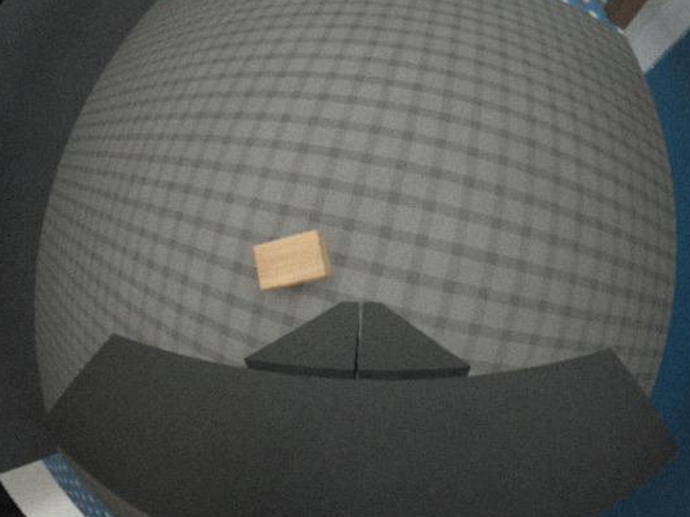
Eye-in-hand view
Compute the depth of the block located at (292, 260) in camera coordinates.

18.0 cm.

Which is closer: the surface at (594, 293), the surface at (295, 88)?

The surface at (594, 293).

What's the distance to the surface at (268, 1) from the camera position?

24.4 cm.

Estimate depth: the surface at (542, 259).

17.2 cm.

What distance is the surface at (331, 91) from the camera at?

21.1 cm.

